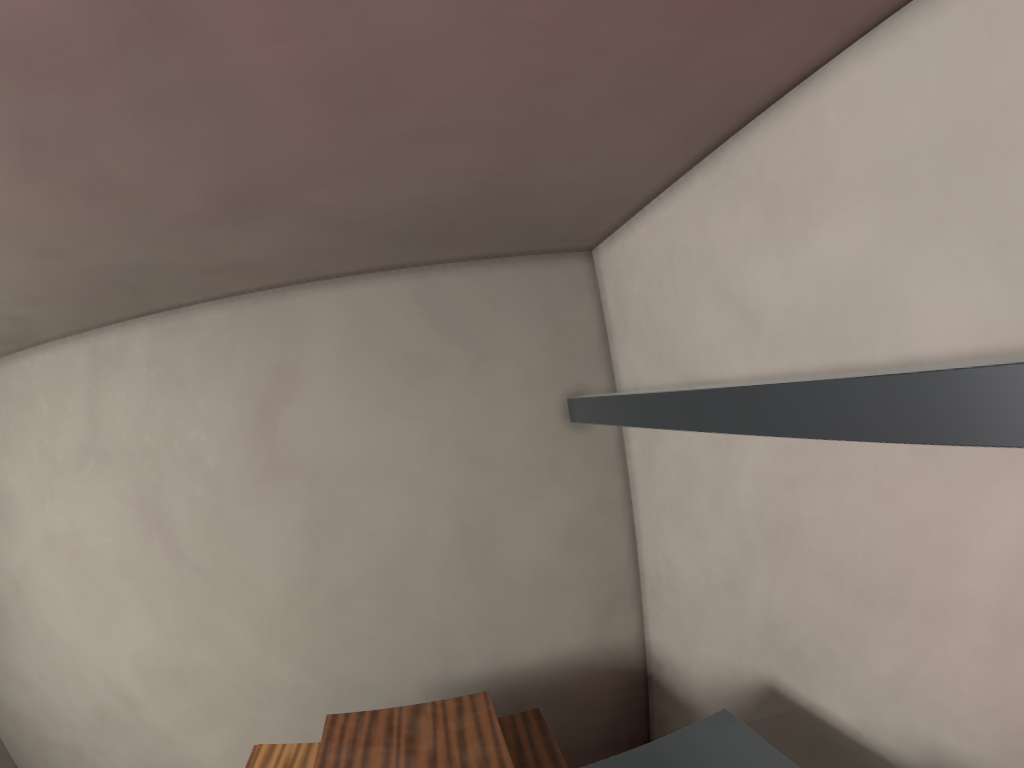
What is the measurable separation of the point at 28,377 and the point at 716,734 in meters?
2.088

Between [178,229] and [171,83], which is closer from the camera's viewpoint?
[171,83]

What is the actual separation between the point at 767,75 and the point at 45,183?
1.042 meters

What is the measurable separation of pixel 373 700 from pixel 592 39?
163.0cm

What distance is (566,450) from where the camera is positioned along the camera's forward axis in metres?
1.320

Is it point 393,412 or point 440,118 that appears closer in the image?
point 440,118

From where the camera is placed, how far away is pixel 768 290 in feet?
2.287

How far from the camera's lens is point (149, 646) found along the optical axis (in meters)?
1.000

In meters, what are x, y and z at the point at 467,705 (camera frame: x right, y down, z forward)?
(-0.107, 0.770, 0.929)

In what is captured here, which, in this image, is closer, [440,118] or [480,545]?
[440,118]

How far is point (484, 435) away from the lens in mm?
1273

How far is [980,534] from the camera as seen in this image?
33.8cm

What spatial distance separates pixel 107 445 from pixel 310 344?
0.749 meters

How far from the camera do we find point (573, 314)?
1346 mm

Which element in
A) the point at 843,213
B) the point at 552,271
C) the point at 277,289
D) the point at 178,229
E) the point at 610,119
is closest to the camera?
the point at 843,213

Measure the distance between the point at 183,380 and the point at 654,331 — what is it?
128.5 centimetres

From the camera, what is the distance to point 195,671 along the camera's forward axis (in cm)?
103.2

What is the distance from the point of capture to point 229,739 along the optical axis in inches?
40.51

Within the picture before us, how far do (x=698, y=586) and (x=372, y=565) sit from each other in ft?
2.843

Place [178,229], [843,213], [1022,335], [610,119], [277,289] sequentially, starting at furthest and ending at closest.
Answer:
1. [277,289]
2. [178,229]
3. [610,119]
4. [843,213]
5. [1022,335]

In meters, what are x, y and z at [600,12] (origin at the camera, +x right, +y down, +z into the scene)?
(0.096, -0.401, 0.385)

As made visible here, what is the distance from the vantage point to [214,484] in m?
1.100

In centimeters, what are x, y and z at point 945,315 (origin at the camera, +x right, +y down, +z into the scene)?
(51.8, -8.2, 38.1)
